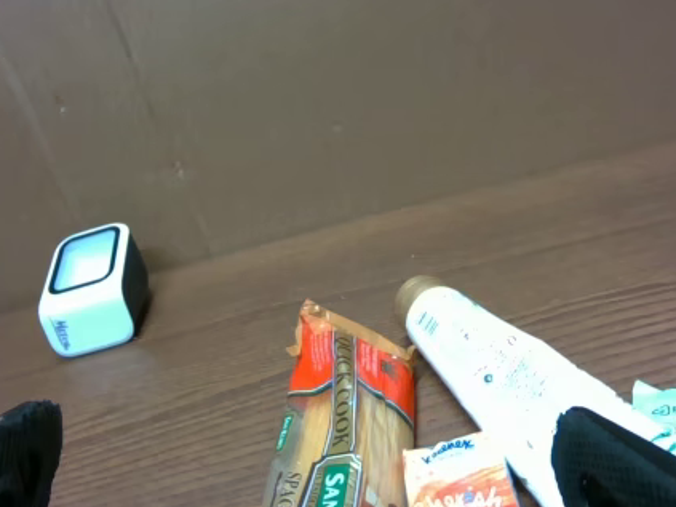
### Give the depth of the spot at <646, 291> relative to the camera. Answer in a sentence.
The distance from the camera to the spot at <646, 291> is 0.396 m.

### How far apart are the spot at <26, 418> and the spot at <43, 267> in real space, point to point? Answer in a sentence.
The 3D distance between the spot at <26, 418> and the spot at <43, 267> comes to 0.673 m.

### Answer this for the image: the spot at <349, 471> closer to the camera than the spot at <357, 351>?
yep

### What's the distance from my viewpoint to the spot at <654, 341>? Answer in a sentence.
From the viewpoint of this photo, the spot at <654, 341> is 0.351 m away.

### Is the spot at <26, 418> nearer to the point the photo was taken from than the spot at <43, 267>?
yep

### how far away is the spot at <670, 23> from the camera in this shot
Answer in a sentence.
The z-distance from the camera to the spot at <670, 23> is 0.573 m.

### Quick check: how far is the spot at <349, 471> from the spot at <646, 291>? Answer in a sentence.
The estimated distance from the spot at <646, 291> to the spot at <349, 471> is 0.277 m.

### What is the distance between the spot at <357, 351> and the spot at <654, 341>, measured point to point? Answer in a sentence.
In the real scene, the spot at <357, 351> and the spot at <654, 341> are separated by 0.196 m, point to point.

